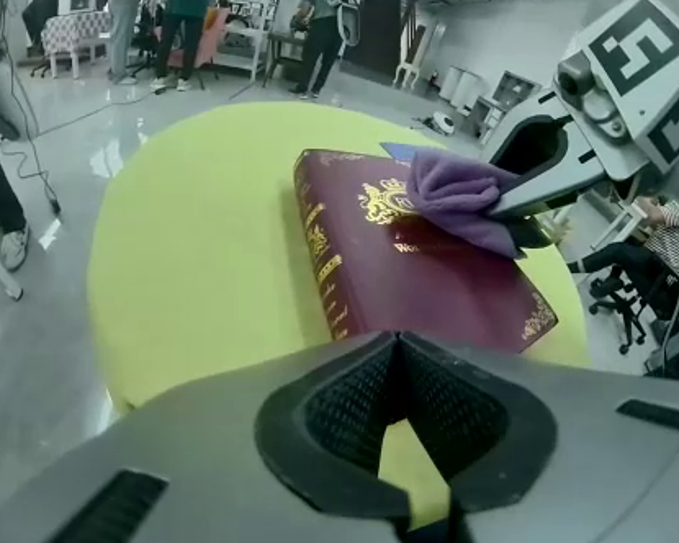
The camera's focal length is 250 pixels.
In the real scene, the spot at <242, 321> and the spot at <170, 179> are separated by 0.16 metres, point to point.
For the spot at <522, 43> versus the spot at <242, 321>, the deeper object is the spot at <522, 43>.
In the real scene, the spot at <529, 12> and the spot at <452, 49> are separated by 2.12 metres, point to point.
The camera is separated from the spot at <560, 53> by 1.84 metres.
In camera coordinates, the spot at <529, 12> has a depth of 1.93 metres.
